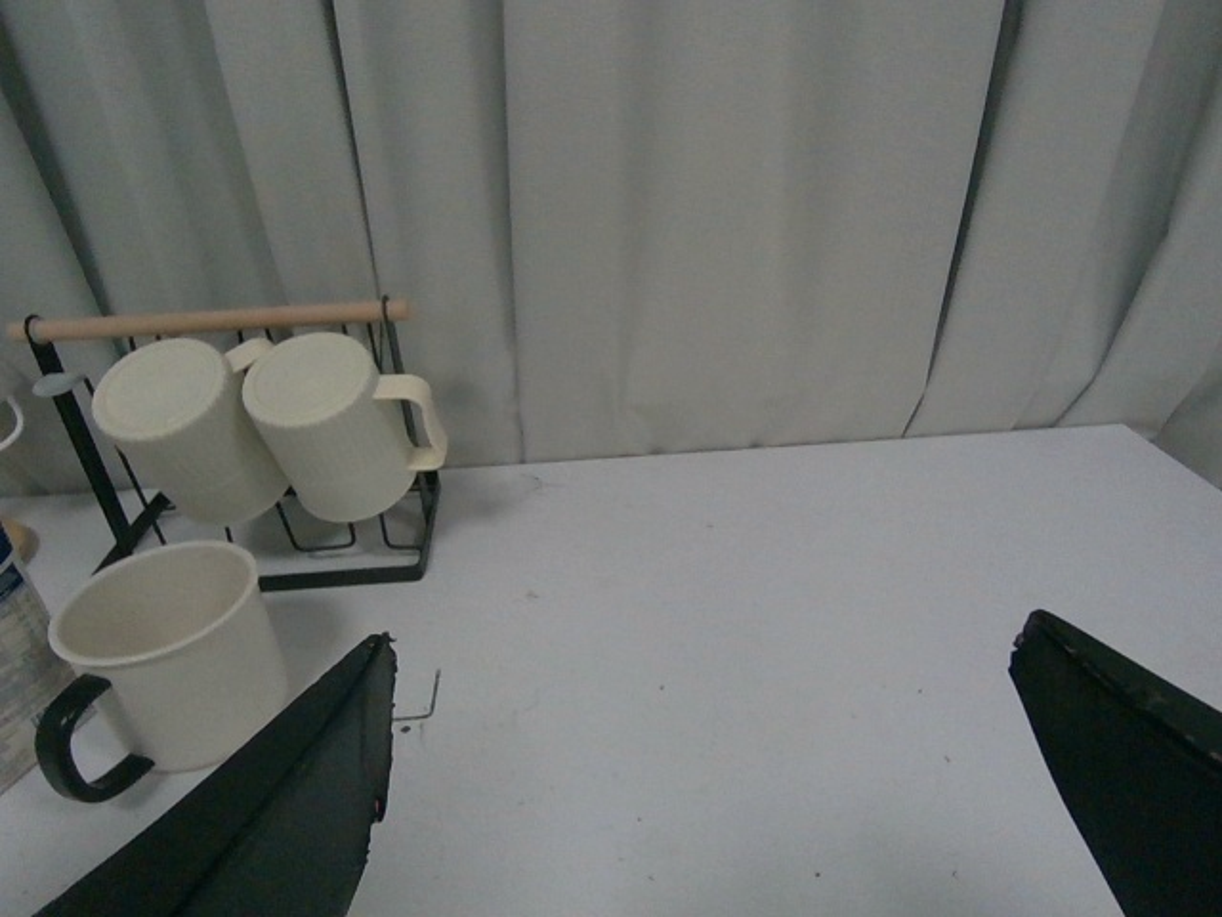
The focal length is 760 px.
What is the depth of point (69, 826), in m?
0.366
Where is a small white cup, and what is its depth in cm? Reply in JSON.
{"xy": [325, 411], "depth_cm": 42.5}
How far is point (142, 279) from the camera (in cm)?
53.2
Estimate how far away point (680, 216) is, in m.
0.537
